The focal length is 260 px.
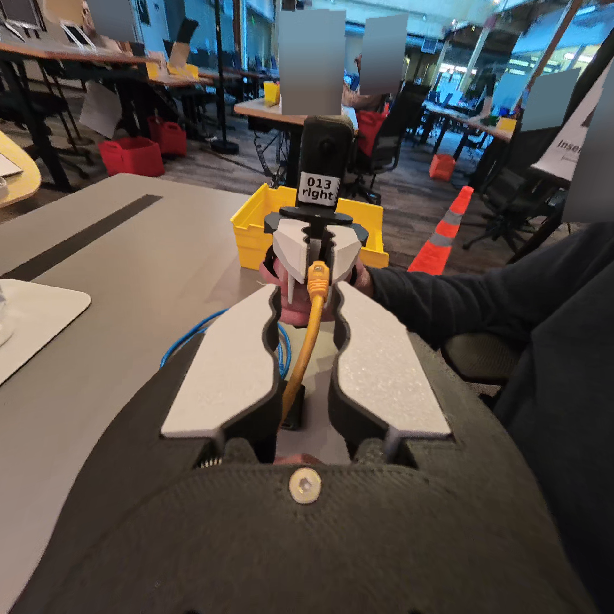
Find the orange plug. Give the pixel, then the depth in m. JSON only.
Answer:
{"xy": [318, 274], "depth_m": 0.145}

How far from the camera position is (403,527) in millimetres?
44

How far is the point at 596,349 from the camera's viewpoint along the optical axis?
0.798 ft

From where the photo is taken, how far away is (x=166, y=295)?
0.438 m

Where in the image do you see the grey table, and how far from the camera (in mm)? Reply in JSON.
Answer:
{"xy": [116, 332], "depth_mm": 370}

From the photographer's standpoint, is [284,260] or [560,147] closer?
[284,260]

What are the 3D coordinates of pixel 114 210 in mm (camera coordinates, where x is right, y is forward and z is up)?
(-462, 617, 230)

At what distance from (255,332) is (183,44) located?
4054mm

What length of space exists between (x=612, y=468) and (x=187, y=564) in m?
0.310

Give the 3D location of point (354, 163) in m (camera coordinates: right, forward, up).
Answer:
(0.434, 2.338, 1.305)

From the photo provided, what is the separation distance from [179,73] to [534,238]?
12.954ft

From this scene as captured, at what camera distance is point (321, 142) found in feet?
0.759

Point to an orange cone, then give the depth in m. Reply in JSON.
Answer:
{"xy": [445, 232], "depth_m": 1.319}

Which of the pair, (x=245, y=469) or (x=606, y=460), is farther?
(x=606, y=460)

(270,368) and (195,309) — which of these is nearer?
(270,368)

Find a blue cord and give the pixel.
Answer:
[186,339]

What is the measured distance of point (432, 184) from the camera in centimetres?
381.7

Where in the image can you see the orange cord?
(307, 345)

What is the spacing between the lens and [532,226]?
2.881 m

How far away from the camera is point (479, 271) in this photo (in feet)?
6.898

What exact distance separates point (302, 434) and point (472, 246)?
2.739 meters

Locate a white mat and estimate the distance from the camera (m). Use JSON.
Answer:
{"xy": [36, 318], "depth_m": 0.364}

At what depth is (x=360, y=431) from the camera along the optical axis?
6.8 cm
